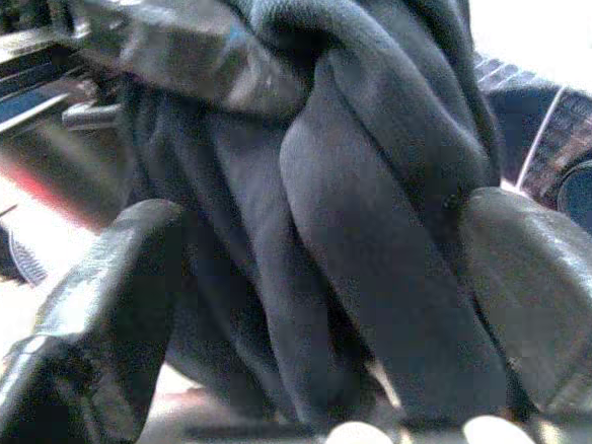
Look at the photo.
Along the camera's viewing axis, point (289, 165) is 9.7 cm out.
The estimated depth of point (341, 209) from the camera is 9.1 cm.
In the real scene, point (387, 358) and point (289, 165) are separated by 5.5 cm, point to point.
